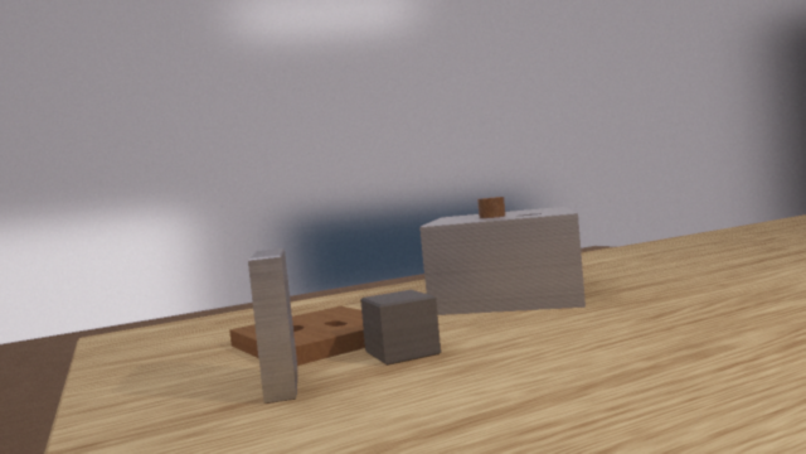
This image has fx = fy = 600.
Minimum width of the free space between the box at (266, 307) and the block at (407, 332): 48 millimeters
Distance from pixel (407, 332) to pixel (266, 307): 94 millimeters
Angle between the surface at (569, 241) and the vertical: 0°
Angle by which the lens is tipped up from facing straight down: 87°
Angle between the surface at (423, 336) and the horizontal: 90°
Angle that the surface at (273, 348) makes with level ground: 90°
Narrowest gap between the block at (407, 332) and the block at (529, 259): 86 millimeters
